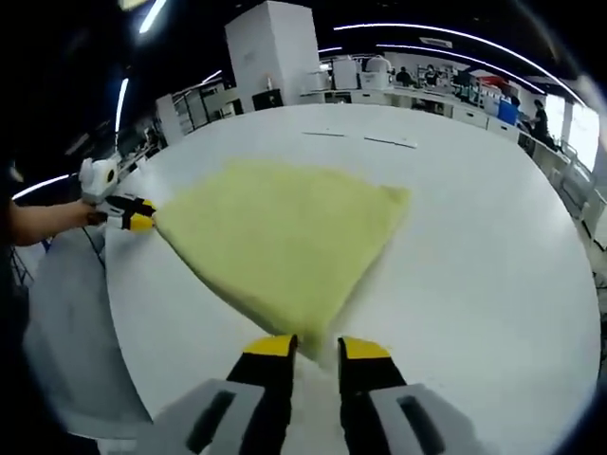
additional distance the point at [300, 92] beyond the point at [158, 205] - 73.7 inches.
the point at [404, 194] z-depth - 8.9 inches.
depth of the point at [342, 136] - 16.4 inches.
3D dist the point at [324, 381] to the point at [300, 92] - 120.0 inches.
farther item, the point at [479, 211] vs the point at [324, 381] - The point at [479, 211].
